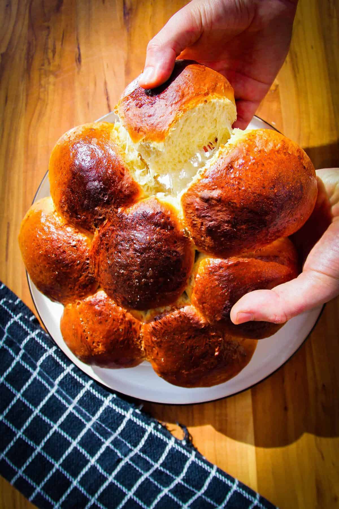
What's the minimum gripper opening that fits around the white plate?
26.8cm

